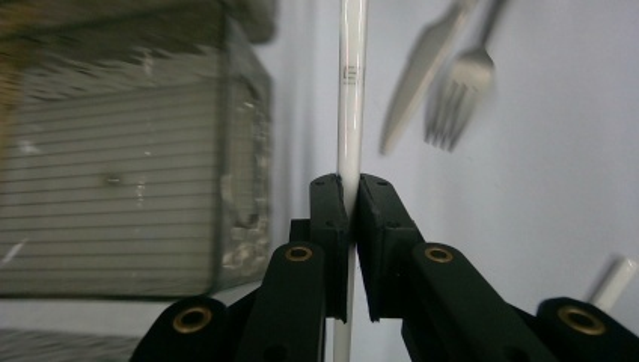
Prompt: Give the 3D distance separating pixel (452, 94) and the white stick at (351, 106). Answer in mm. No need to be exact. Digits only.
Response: 145

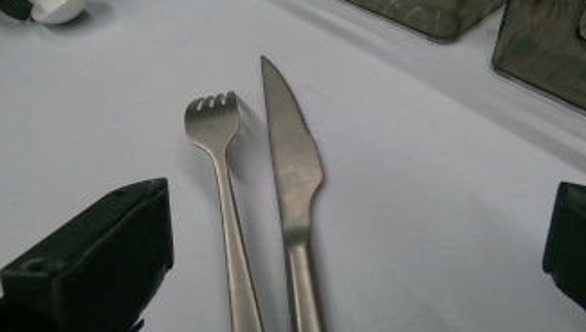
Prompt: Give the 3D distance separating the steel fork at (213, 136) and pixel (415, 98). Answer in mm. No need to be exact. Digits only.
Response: 99

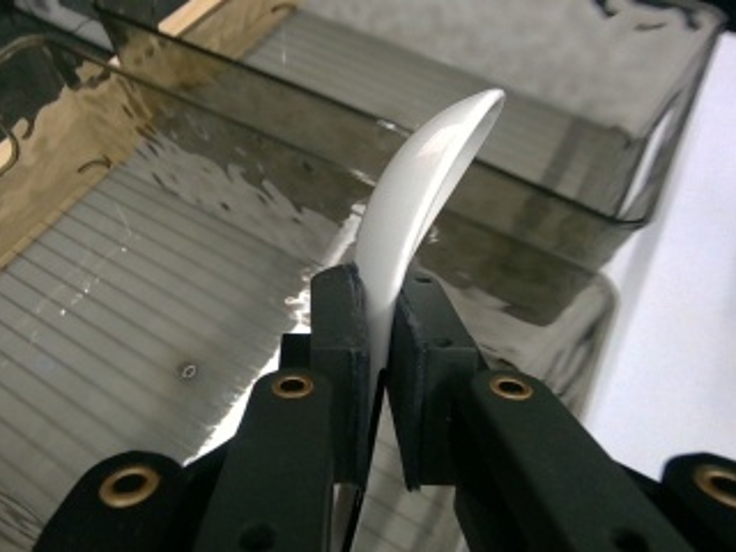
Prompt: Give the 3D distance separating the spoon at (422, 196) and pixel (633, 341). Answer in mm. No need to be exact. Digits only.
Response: 180

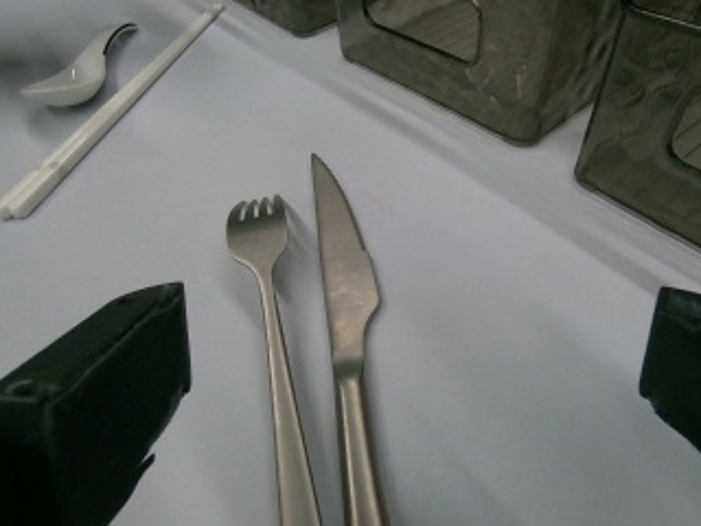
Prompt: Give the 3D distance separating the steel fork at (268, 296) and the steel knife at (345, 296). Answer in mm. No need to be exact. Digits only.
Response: 29

